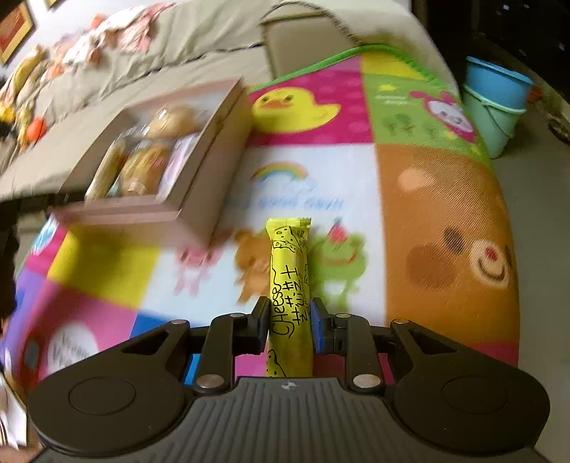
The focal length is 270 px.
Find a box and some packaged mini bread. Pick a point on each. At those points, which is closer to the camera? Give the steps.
Box: pixel (182, 217), depth: about 17.9 cm
Packaged mini bread: pixel (289, 355), depth: about 11.9 cm
Comparison: 11.9 < 17.9
Closer to the camera: packaged mini bread
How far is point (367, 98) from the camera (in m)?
0.309
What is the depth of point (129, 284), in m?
0.208
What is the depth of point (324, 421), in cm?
4.4
